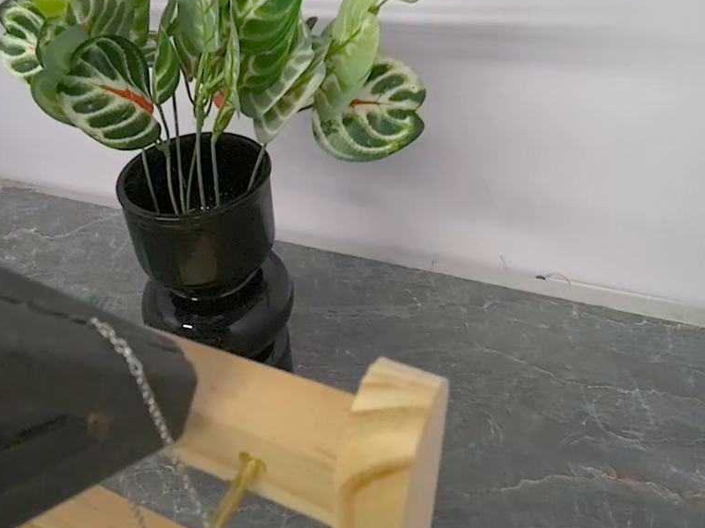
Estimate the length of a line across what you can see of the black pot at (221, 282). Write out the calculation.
Physical size: about 7.7 cm
Opposite edges: (143, 269), (272, 246)
Size in the image = sqrt((272 - 143)^2 + (269 - 246)^2) = 131 px
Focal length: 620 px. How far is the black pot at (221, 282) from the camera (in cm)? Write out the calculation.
Distance = focal length * physical size / size in the image = 620 * 7.7 / 131 = 36.4 cm
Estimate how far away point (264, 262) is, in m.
0.415
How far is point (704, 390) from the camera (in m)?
0.438
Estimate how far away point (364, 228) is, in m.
0.592
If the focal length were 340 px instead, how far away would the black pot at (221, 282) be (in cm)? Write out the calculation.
Distance = focal length * physical size / size in the image = 340 * 7.7 / 131 = 20.0 cm
